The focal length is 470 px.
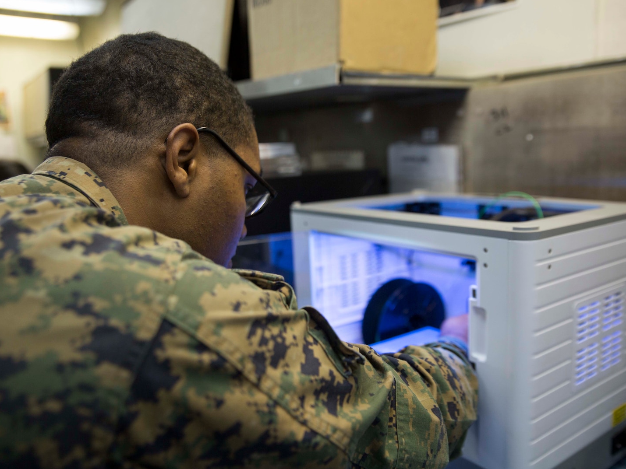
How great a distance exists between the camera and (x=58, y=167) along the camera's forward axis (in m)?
0.54

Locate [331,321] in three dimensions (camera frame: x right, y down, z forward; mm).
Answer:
(42, 191, 1020)

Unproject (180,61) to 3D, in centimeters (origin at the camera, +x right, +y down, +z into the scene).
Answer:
(-17, -22, 59)

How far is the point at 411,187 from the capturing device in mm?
1575

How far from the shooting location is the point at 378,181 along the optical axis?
5.13ft

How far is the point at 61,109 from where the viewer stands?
1.93 ft

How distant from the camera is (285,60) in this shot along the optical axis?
1.14 m

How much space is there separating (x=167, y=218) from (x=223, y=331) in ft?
0.78

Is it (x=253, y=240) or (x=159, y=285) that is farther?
(x=253, y=240)

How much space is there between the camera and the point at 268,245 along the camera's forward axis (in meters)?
1.09

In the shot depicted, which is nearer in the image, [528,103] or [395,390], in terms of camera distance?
[395,390]

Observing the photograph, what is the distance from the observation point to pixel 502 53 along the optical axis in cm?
131

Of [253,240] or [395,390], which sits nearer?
[395,390]

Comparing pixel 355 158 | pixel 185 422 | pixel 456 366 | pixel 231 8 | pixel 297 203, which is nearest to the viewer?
pixel 185 422

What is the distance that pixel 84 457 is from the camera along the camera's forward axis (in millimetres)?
335

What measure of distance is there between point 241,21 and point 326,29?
56 centimetres

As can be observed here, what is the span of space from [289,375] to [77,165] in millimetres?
348

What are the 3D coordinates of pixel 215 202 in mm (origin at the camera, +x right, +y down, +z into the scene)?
(-126, -42, 611)

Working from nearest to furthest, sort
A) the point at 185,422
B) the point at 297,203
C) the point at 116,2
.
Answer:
the point at 185,422, the point at 297,203, the point at 116,2

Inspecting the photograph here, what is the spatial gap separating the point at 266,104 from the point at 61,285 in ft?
4.35

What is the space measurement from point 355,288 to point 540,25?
860 mm

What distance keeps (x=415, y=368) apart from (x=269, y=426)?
31 cm

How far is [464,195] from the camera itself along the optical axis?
1182 millimetres
